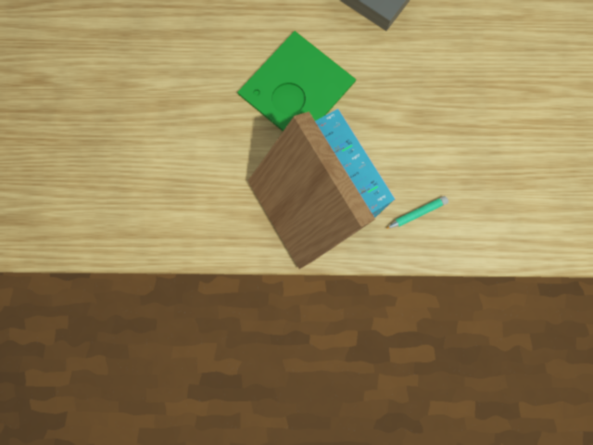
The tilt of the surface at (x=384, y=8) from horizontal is 0°.
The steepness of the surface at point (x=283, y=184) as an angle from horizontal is 61°.
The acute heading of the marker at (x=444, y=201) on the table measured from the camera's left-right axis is 26°.
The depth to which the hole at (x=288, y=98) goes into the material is 6 millimetres.
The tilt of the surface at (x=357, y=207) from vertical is 61°.
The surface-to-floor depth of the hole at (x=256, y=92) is 4 millimetres.
